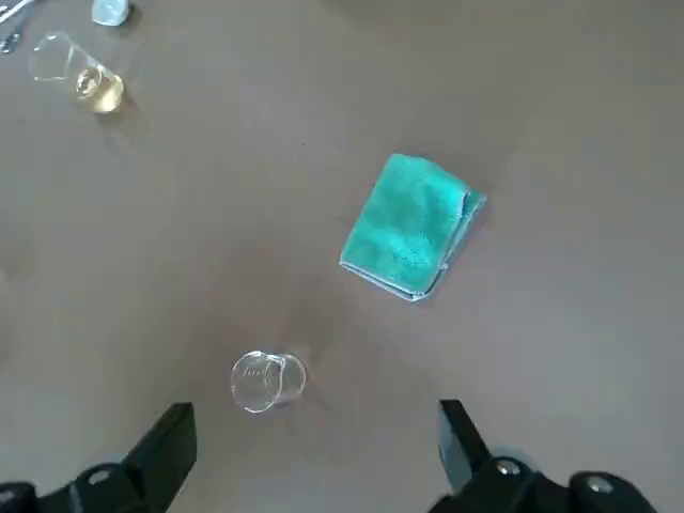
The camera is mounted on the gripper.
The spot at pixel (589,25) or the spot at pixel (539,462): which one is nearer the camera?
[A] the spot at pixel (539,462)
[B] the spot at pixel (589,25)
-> A
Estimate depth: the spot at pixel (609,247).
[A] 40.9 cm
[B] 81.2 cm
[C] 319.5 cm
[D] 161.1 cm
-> A
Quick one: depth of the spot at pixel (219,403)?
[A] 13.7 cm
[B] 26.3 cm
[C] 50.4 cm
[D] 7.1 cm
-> C
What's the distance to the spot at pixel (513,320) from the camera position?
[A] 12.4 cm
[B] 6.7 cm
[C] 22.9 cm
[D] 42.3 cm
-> D
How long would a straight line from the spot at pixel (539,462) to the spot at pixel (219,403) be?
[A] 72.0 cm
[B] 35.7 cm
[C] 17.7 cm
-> B
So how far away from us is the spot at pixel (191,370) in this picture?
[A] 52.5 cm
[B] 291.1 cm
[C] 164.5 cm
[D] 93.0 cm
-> A
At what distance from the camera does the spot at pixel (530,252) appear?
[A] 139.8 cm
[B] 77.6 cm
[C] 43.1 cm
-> C
